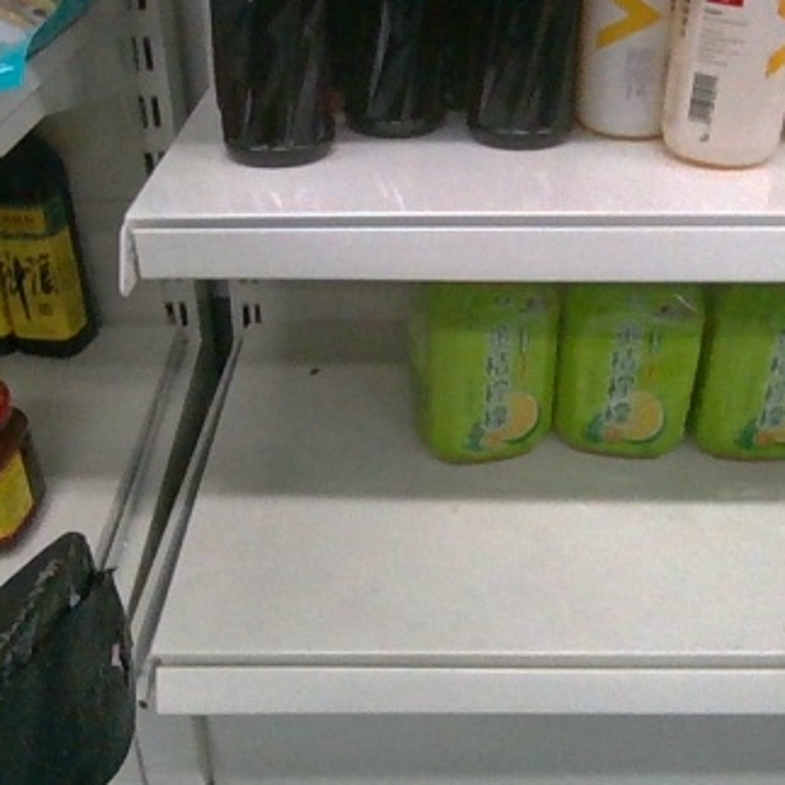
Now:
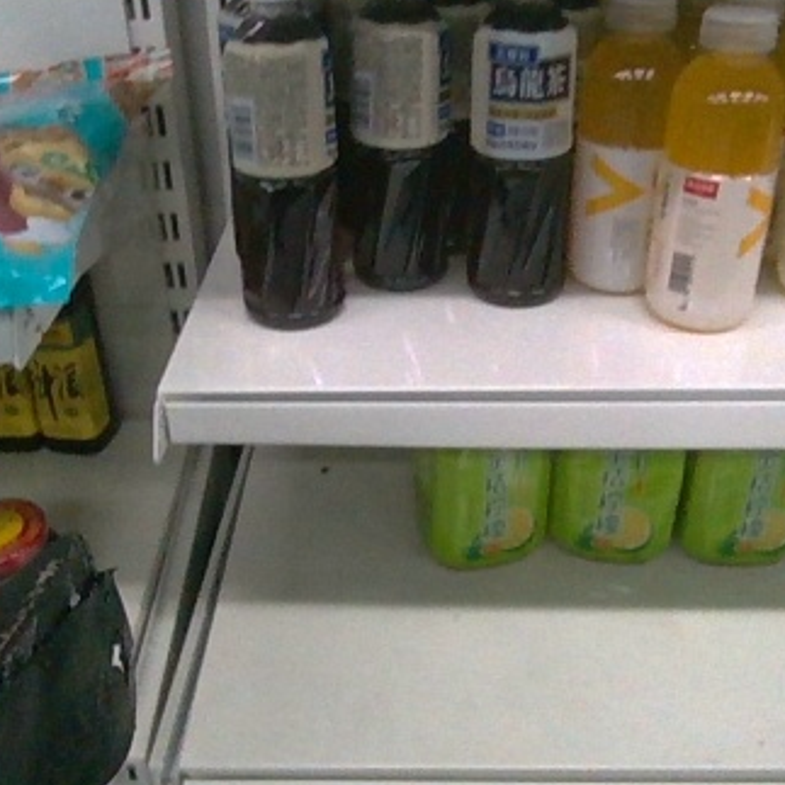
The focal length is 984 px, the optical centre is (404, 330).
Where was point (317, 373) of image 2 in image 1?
[299, 201]
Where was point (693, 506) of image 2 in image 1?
[709, 394]
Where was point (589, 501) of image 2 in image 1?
[598, 387]
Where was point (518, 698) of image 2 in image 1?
[522, 587]
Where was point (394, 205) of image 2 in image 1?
[388, 32]
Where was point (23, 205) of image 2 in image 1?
out of view
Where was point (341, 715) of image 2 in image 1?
[329, 604]
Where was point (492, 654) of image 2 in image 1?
[493, 545]
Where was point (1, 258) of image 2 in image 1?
out of view
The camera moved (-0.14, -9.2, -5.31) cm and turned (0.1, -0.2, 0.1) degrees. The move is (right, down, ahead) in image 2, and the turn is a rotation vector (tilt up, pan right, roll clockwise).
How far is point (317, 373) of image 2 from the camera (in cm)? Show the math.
In image 1: (299, 201)
Lens distortion: small
Corrected for the turn = (299, 201) rotated by (-0.1, 0.2, -0.1) degrees = (302, 203)
Shift in y = 203 − 373 = -170 px
Pixels from centre = 203 − 330 = -127 px
Depth = (focal length × move down − pixels from centre × move ahead) ÷ shift = (984 × (-9.2) − (-127) × (-5.31)) ÷ (-170) = (-9052.8 − 674.37) ÷ (-170) = -9727.17 ÷ (-170) = 57.2 cm
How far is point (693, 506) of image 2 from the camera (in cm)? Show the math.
In image 1: (709, 394)
Lens distortion: small
Corrected for the turn = (709, 394) rotated by (-0.1, 0.2, -0.1) degrees = (713, 395)
Shift in y = 395 − 506 = -111 px
Pixels from centre = 395 − 330 = 65 px
Depth = (focal length × move down − pixels from centre × move ahead) ÷ shift = (984 × (-9.2) − 65 × (-5.31)) ÷ (-111) = (-9052.8 − (-345.15)) ÷ (-111) = -8707.65 ÷ (-111) = 78.4 cm
